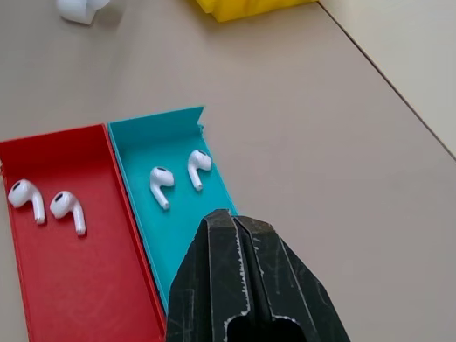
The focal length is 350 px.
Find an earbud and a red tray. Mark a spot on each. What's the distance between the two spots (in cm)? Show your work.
Earbud: at (24, 191), depth ≈ 22.5 cm
Red tray: at (93, 310), depth ≈ 20.6 cm
Difference in the image plane ≈ 8.8 cm
Depth difference = 22.5 - 20.6 = 1.9 cm
Distance = √(difference in the image plane² + depth difference²) = √(8.8² + 1.9²) = 9.0 cm
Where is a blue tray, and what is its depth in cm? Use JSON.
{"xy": [148, 143], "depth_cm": 26.7}
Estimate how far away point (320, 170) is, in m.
0.28
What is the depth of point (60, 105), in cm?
27.8
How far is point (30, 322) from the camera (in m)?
0.20
